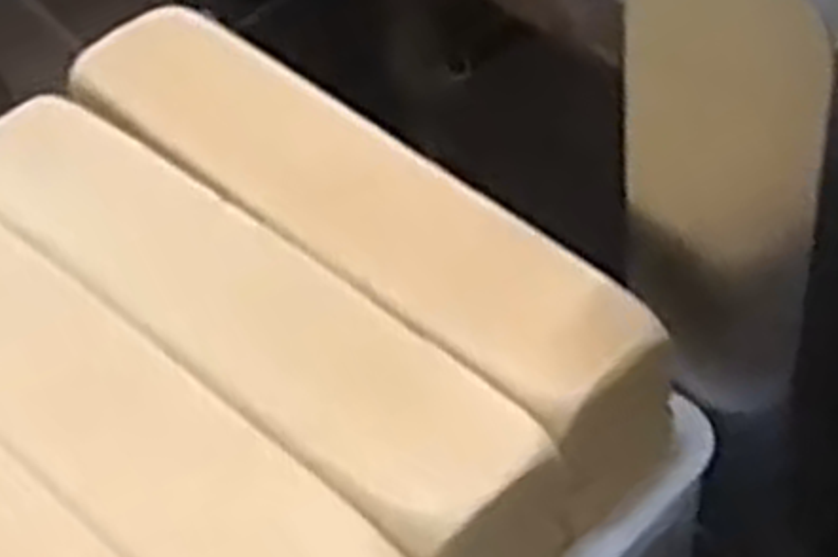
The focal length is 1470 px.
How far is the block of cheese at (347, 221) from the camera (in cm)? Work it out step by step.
Endpoints: (143, 14), (661, 462)
Physical size ≈ 33.1 cm
Size in pixels = √((661 − 143)² + (462 − 14)²) = 685 px
Distance = focal length × physical size / size in pixels = 1470 × 33.1 / 685 = 71.0 cm
